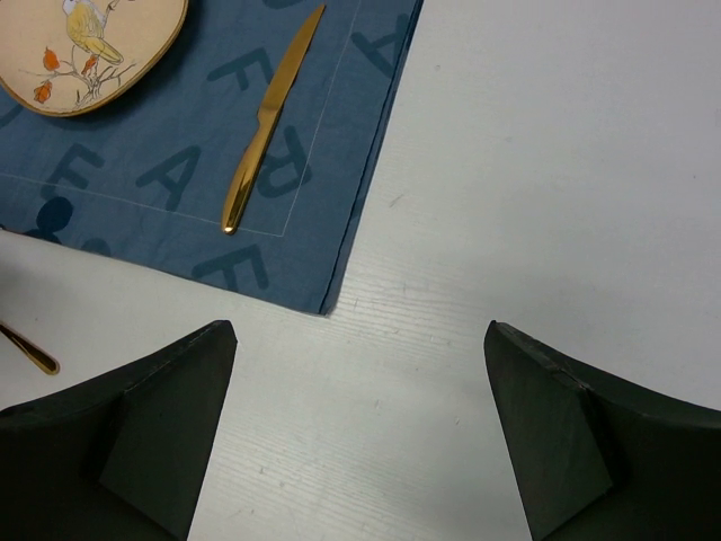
(1) Distance of the surface at (263, 349) from the lens?
[1] 70.3 centimeters
[2] 32.4 centimeters
[3] 47.7 centimeters
Solution: [2] 32.4 centimeters
(2) Estimate how far from the lens the surface at (349, 271) is.
[1] 68.6 centimeters
[2] 32.7 centimeters
[3] 15.6 centimeters
[4] 7.4 centimeters
Solution: [2] 32.7 centimeters
(3) Out of the surface at (641, 201) and the surface at (42, 333), which one is the farther away?
[1] the surface at (641, 201)
[2] the surface at (42, 333)
Solution: [2] the surface at (42, 333)
(4) In this image, is the surface at (110, 121) over 30 centimeters away from the camera?
[1] No
[2] Yes
Solution: [2] Yes
(5) What distance is the surface at (540, 147) from the camera at?
[1] 17.3 centimeters
[2] 32.5 centimeters
Solution: [2] 32.5 centimeters
(6) Report the point-to-point distance between the surface at (641, 201) and the surface at (540, 147).
[1] 11.7 centimeters
[2] 7.8 centimeters
Solution: [2] 7.8 centimeters
(7) distance the surface at (263, 349) and the surface at (42, 333)
[1] 10.8 centimeters
[2] 19.0 centimeters
Solution: [2] 19.0 centimeters
